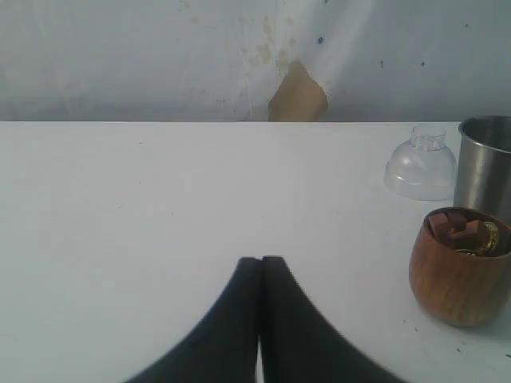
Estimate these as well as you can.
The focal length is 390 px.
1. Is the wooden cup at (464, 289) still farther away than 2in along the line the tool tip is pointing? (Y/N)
Y.
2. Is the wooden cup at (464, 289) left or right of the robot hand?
Hmm, right.
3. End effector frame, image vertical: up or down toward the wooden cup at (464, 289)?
The answer is down.
